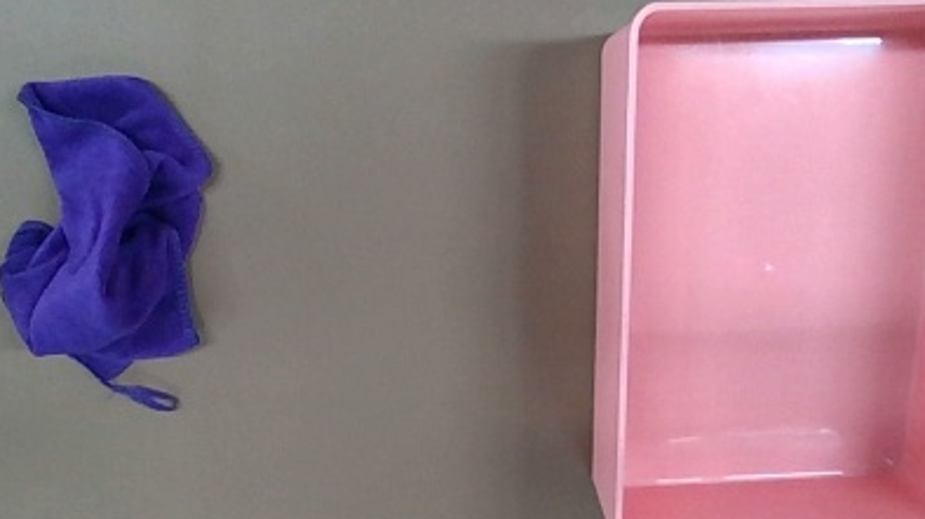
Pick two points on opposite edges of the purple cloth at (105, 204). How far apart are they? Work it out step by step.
True span ≈ 18.8 cm
Edge pixels: (94, 372), (114, 76)
Span in pixels = √((114 − 94)² + (372 − 76)²) = 297 px
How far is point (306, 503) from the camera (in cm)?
63.3
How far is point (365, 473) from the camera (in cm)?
62.8
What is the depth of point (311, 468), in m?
0.63
